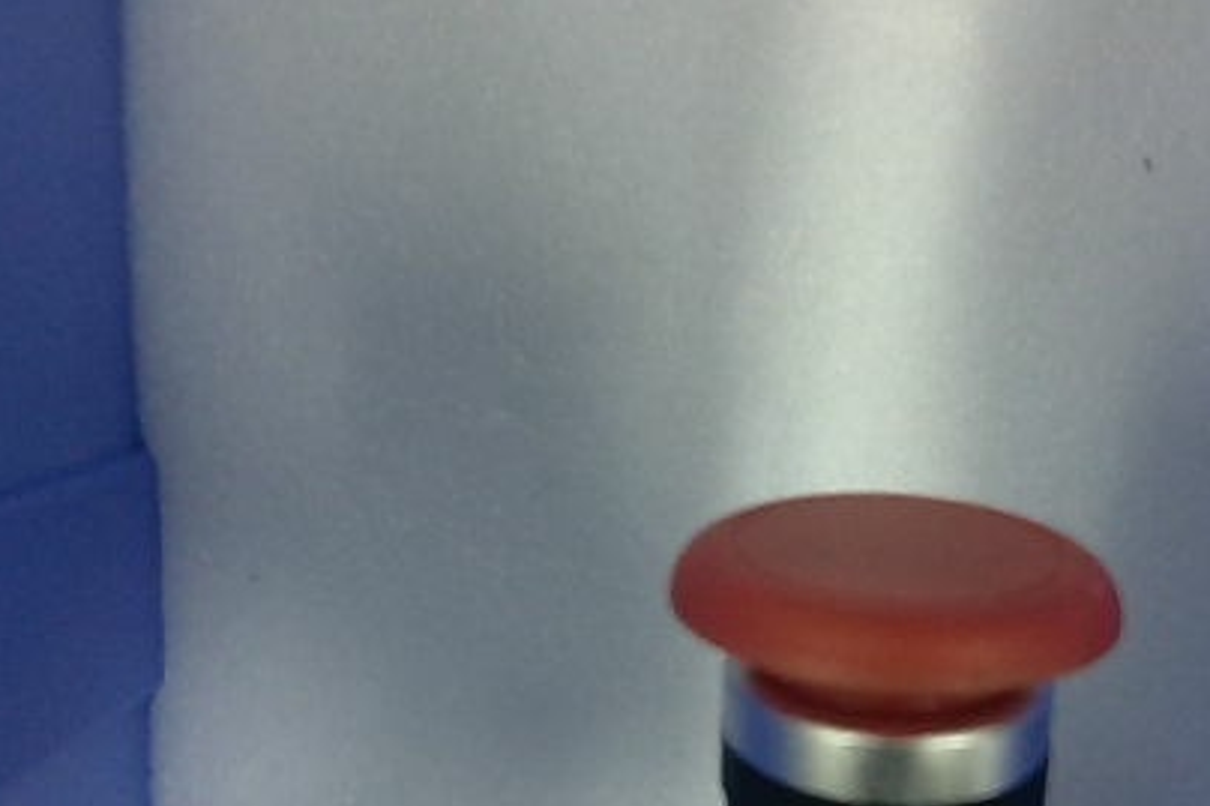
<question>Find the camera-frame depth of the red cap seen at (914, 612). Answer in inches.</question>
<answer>4.7 in</answer>
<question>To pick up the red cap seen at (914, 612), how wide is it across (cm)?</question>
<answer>4.0 cm</answer>
